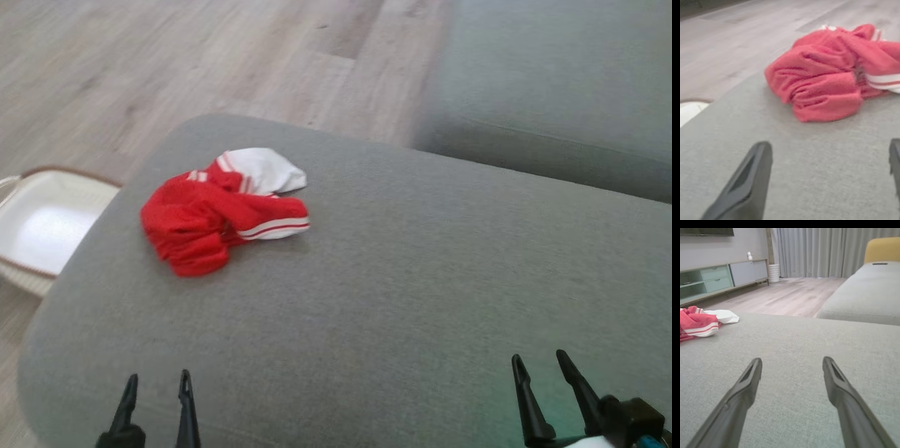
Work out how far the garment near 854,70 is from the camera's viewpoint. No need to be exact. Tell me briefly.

Depth: 33 centimeters.

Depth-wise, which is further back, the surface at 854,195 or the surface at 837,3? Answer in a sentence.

The surface at 837,3 is more distant.

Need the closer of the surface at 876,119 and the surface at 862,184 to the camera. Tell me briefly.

The surface at 862,184, by the look of it.

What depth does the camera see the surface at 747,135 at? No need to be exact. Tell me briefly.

Around 31 centimeters.

